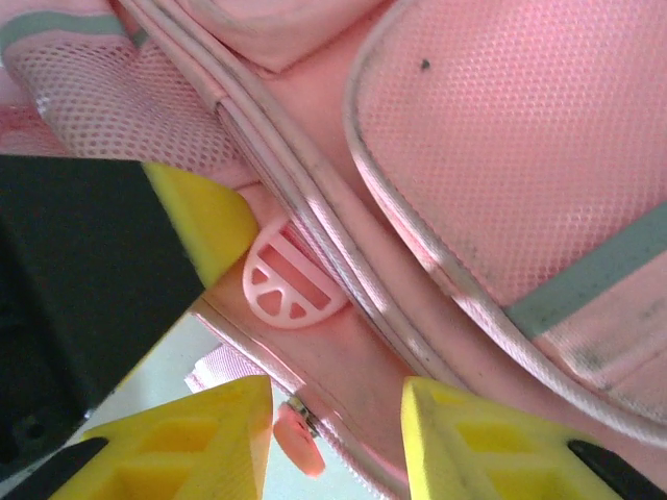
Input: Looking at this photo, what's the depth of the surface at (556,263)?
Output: 10.2 cm
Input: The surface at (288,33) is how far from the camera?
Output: 13.4 cm
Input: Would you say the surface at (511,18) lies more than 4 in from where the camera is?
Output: yes
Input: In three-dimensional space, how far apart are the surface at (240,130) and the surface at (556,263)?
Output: 9.5 cm
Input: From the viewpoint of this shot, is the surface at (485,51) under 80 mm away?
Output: no
